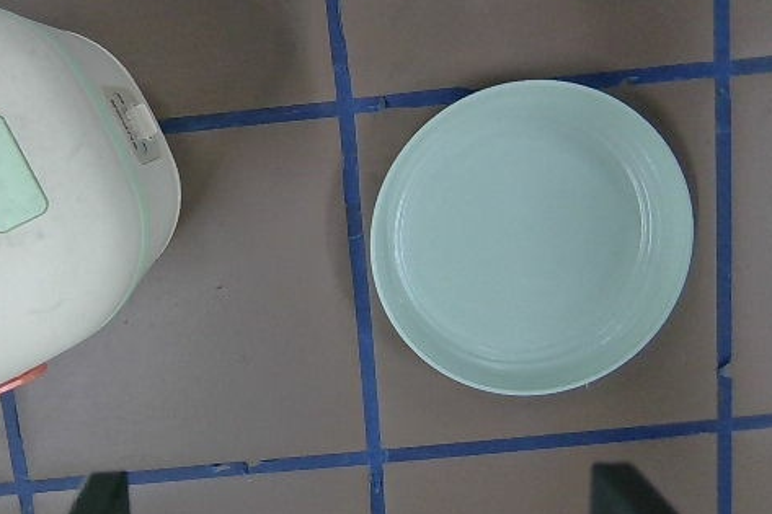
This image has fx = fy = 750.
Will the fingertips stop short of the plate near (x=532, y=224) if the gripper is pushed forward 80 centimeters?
No
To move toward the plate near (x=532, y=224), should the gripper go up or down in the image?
up
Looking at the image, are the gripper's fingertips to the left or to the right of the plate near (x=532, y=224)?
left
